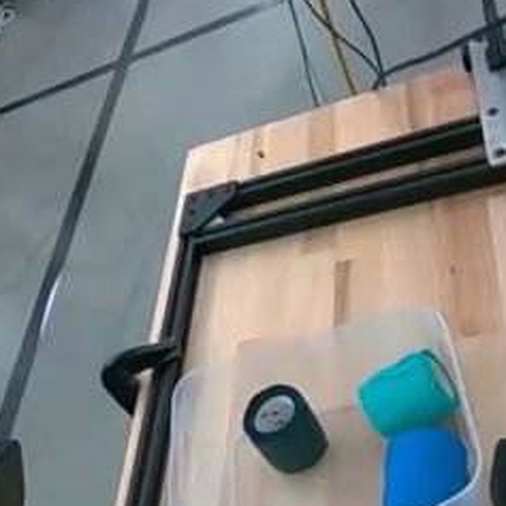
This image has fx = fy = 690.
* **the dark green roll seen at [285, 432] grip opening (centimetres):** 4
* **the teal roll seen at [408, 393] width across (centimetres):** 6
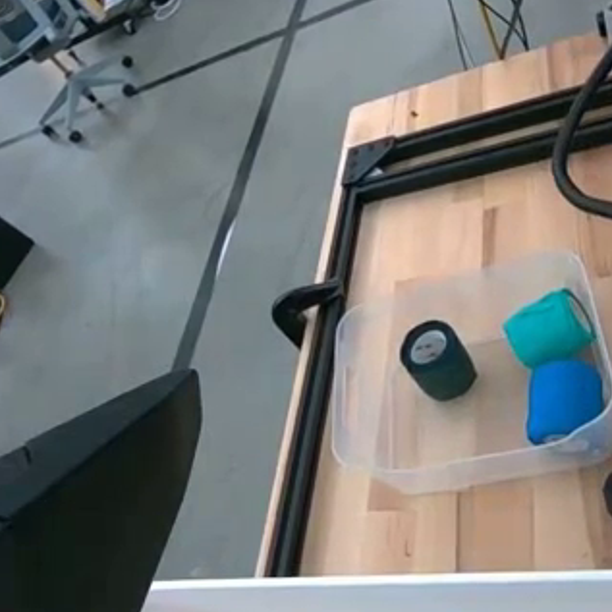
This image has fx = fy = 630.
* **the teal bandage roll seen at [549, 331] grip opening (centimetres):** 6
* **the blue roll seen at [566, 381] width across (centimetres):** 5
